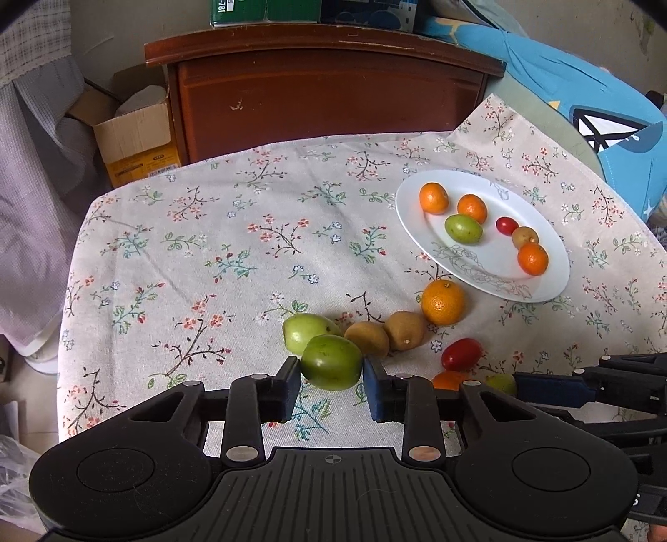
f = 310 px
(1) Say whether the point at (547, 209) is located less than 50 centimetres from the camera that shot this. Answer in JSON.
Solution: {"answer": true}
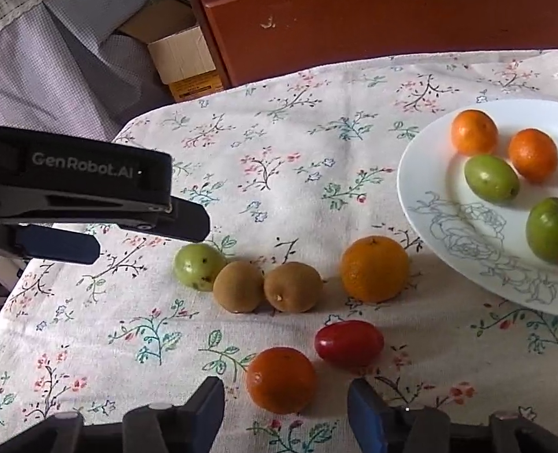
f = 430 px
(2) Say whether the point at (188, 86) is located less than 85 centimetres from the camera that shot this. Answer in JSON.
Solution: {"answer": true}
